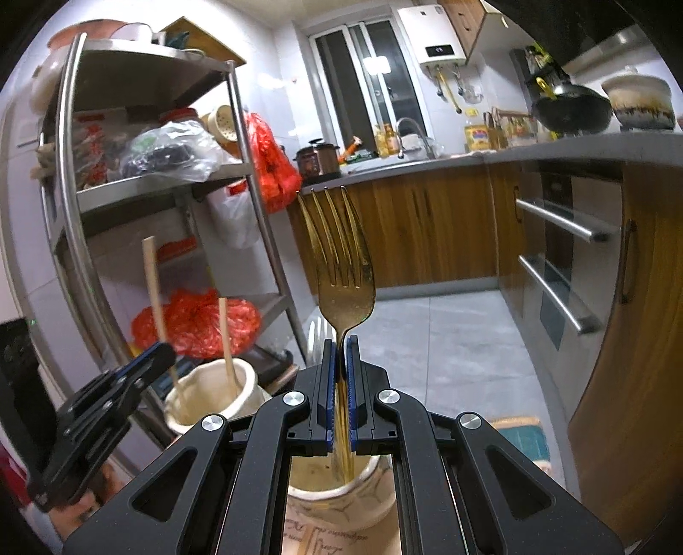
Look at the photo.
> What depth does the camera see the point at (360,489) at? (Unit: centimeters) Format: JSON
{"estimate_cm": 11.7}
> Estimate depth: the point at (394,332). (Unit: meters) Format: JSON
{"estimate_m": 1.317}
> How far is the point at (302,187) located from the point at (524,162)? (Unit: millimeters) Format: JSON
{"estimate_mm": 1183}
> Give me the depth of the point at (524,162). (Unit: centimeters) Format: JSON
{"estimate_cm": 65.4}
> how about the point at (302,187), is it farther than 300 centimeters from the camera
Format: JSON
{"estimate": false}
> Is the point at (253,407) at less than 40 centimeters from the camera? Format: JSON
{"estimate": true}
